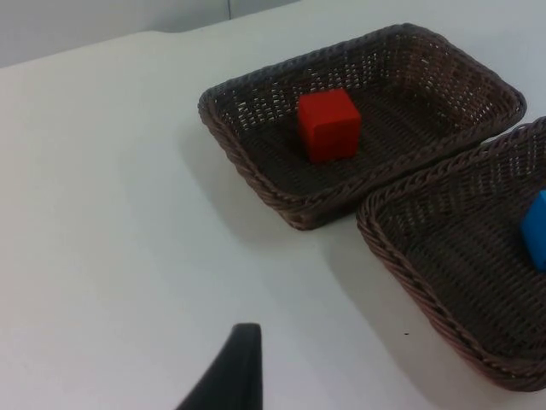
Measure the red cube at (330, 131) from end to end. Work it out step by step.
Real size ≈ 6.8 cm
Endpoints: (324, 91), (335, 158)
Size in the image = √((335 - 324)² + (158 - 91)²) = 68 px
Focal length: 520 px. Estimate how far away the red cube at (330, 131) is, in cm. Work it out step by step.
Distance = focal length · real size / size in the image = 520 · 6.8 / 68 = 52.0 cm
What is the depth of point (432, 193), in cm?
47.0
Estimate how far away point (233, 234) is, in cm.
50.0
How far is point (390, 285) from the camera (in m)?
0.461
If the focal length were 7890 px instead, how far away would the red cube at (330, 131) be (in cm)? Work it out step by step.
Distance = focal length · real size / size in the image = 7890 · 6.8 / 68 = 789.0 cm
